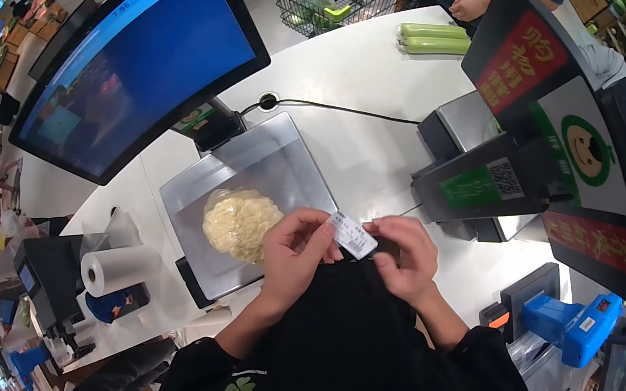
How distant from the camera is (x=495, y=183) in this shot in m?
0.304

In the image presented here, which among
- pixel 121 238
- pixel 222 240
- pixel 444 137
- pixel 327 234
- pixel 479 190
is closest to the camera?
pixel 327 234

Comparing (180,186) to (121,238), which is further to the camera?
(121,238)

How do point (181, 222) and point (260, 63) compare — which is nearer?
point (260, 63)

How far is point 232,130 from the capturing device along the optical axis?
613 millimetres

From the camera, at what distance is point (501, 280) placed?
60.4 cm

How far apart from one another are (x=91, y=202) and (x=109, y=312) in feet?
1.247

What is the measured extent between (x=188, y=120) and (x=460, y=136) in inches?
22.52

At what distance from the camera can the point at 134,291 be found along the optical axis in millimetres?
611

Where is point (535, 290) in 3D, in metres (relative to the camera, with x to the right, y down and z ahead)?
(0.664, 0.261, 0.516)

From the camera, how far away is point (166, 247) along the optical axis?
682 millimetres

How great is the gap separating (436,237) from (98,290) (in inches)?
33.87

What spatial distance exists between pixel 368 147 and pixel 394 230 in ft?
1.392

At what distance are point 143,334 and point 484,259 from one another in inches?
45.09

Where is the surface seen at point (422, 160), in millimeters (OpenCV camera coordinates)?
(289, -99, 645)

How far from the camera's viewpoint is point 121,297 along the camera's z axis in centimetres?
57.3

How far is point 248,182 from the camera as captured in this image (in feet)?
1.769

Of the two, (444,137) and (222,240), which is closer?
(222,240)

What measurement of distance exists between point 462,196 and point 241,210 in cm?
39.3

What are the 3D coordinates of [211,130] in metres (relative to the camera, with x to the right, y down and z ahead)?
(-0.247, -0.162, 0.587)

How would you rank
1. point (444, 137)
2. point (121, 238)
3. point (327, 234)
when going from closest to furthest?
1. point (327, 234)
2. point (444, 137)
3. point (121, 238)

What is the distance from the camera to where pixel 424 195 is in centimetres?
59.7

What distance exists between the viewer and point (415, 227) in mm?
270
